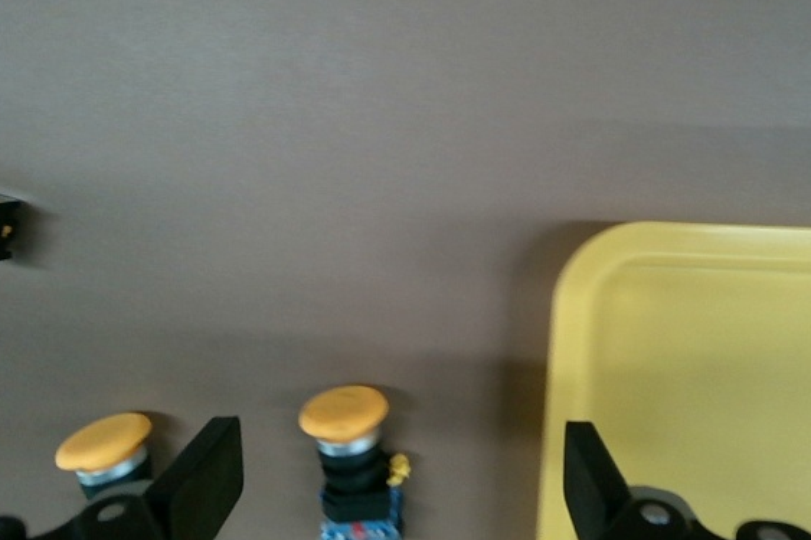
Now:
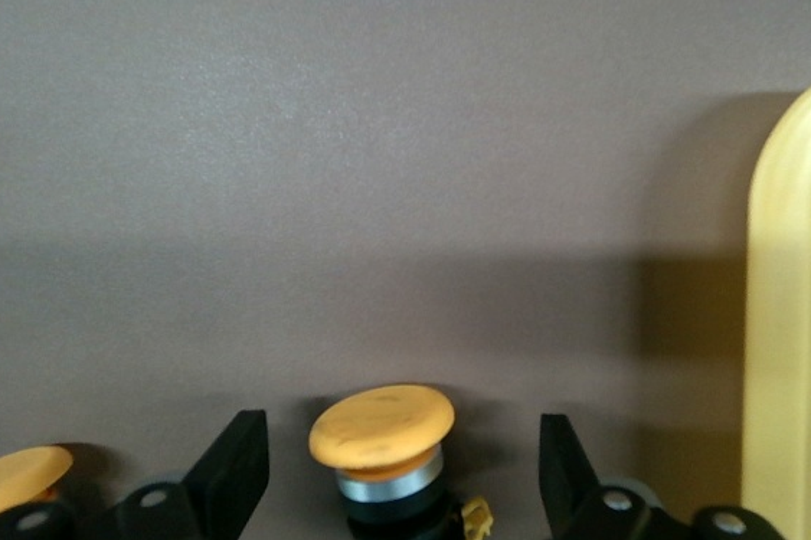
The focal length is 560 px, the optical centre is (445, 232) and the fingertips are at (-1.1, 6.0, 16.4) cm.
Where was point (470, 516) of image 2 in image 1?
[394, 463]
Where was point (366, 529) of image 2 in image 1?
[332, 471]
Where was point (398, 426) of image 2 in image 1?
[353, 414]
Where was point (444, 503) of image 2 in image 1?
[379, 457]
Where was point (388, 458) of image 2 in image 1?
[345, 432]
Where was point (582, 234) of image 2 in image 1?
[467, 319]
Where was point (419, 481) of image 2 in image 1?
[365, 446]
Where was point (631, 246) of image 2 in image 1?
[496, 335]
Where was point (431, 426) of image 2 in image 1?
[373, 416]
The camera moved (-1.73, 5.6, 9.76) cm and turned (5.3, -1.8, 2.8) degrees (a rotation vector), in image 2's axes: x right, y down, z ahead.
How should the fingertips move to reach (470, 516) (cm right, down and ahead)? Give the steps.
Same point in image 1: (394, 463)
Lens distortion: small
Corrected for the turn = (394, 463) rotated by (-5.3, 1.8, -2.8) degrees = (423, 528)
Parallax in x = 423 - 470 = -47 px
Pixels from centre = 423 - 445 = -22 px
Depth = (focal length · move right - pixels from centre · move ahead) / parallax = (560 · (-1.73) - (-22) · 9.76) / (-47) = (-968.8 - (-214.72)) / (-47) = -754.08 / (-47) = 16.0 cm
Right of the camera = (x - centre x) · depth / focal length = (470 - 445) · 16.0 / 560 = 0.7 cm
Down from the camera = (y - centre y) · depth / focal length = (516 - 232) · 16.0 / 560 = 8.1 cm
Offset = (right, down, depth) - fingertips = (0.7, 8.1, 16.0) - (-1.1, 6.0, 16.4) = (1.8, 2.1, -0.4) cm
Between the fingers? no
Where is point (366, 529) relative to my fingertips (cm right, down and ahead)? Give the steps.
Same point in image 1: (332, 471)
Lens distortion: small
Corrected for the turn = (332, 471) rotated by (-5.3, 1.8, -2.8) degrees = (359, 538)
Parallax in y = 538 - 529 = 9 px, too small to triangulate
Depth by eye ≈ 14.5 cm
Right of the camera = (x - centre x) · depth / focal length = (366 - 445) · 14.5 / 560 = -2.0 cm
Down from the camera = (y - centre y) · depth / focal length = (529 - 232) · 14.5 / 560 = 7.7 cm
Offset = (right, down, depth) - fingertips = (-2.0, 7.7, 14.5) - (-1.1, 6.0, 16.4) = (-0.9, 1.7, -1.9) cm
Between the fingers? maybe
